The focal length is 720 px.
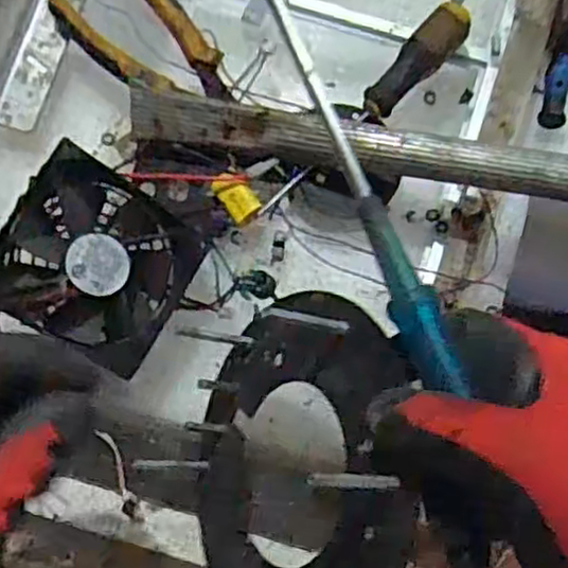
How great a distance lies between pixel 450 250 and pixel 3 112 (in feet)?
0.931

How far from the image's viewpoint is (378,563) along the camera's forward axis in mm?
277

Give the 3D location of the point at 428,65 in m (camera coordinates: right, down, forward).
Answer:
(0.088, -0.127, 0.452)

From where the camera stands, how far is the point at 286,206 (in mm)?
448

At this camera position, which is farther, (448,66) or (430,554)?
(430,554)

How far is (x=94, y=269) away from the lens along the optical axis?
400mm

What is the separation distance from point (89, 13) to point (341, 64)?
161 mm

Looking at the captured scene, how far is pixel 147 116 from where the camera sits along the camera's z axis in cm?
45.2

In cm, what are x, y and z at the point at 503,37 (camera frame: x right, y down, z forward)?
(14.1, -15.3, 48.2)

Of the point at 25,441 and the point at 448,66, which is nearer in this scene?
the point at 25,441

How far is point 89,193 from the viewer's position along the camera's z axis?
1.349 ft

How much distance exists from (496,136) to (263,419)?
228mm

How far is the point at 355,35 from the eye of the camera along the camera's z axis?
1.601 ft

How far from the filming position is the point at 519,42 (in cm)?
47.9

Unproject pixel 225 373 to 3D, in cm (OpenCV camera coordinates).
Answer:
(-3.2, 5.1, 40.3)

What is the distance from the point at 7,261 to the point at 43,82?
0.142m

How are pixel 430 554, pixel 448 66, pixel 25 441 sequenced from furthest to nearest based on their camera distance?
pixel 430 554 > pixel 448 66 > pixel 25 441

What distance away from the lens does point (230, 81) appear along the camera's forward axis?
476mm

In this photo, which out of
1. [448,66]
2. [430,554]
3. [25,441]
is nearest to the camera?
[25,441]

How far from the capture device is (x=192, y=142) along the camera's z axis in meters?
0.448

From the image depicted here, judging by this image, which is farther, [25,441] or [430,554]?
[430,554]

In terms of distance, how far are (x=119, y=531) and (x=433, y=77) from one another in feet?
1.102

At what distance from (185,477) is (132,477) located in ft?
0.097
